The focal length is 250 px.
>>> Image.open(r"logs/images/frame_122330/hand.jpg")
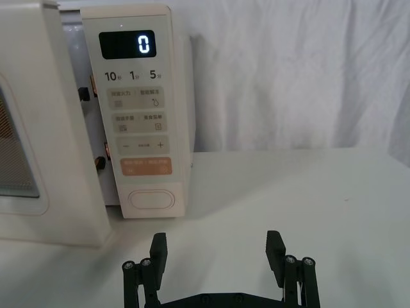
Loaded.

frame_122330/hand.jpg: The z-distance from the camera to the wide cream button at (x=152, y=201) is thirty-one centimetres.
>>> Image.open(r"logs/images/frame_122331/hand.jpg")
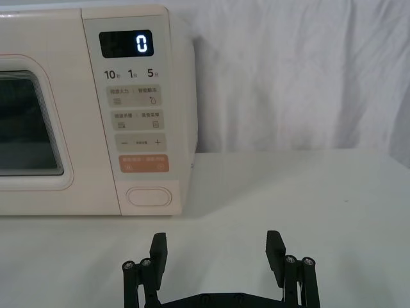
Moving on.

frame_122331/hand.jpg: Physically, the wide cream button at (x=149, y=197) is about six centimetres in length.
